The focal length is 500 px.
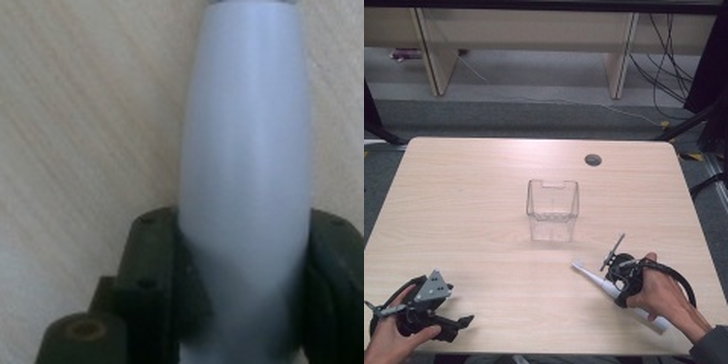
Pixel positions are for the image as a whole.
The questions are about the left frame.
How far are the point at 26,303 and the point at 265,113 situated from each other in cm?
7.4

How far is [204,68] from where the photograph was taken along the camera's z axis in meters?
0.087

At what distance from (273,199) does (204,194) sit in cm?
1.2

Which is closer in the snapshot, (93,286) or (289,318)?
(289,318)

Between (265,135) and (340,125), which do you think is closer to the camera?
(265,135)

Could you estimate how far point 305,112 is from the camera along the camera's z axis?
8.6cm

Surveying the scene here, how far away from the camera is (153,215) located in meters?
0.115

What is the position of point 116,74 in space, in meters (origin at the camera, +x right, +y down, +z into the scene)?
(-0.014, -0.023, 0.108)

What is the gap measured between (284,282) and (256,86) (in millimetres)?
34

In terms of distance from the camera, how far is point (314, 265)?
8.8 centimetres

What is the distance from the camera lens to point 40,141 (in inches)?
4.35

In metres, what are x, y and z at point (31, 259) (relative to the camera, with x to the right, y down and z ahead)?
(-0.035, 0.018, 0.116)

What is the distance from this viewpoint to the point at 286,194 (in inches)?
3.33

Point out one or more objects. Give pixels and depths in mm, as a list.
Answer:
- electric toothbrush (242, 158): 83 mm

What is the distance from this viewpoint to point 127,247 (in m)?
0.084

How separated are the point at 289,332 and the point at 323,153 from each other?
0.141ft

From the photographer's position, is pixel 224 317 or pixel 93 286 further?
pixel 93 286

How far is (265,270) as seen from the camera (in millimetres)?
85
